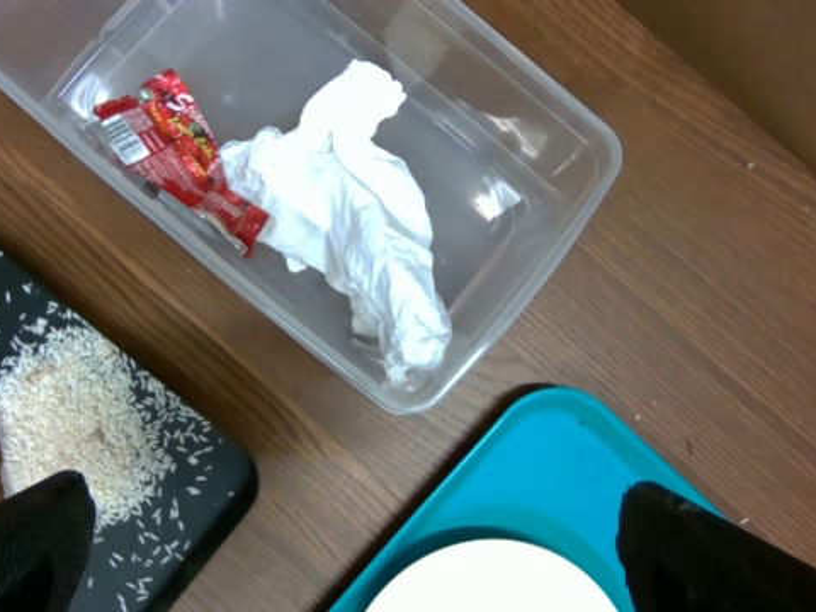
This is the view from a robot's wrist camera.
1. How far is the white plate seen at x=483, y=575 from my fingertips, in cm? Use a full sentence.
Measured at the fingertips, my distance to the white plate seen at x=483, y=575 is 31.0 cm.
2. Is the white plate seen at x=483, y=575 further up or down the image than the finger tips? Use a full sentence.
In the image, the white plate seen at x=483, y=575 appears further down.
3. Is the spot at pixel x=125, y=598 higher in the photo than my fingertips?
No.
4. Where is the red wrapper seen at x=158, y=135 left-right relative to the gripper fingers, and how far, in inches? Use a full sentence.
I need to move sideways to line up with the red wrapper seen at x=158, y=135, and the move is 5.0 in left.
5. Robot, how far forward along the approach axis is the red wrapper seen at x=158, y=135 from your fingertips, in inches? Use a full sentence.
The remaining forward travel before the fingers are even with the red wrapper seen at x=158, y=135 is 11.4 in.
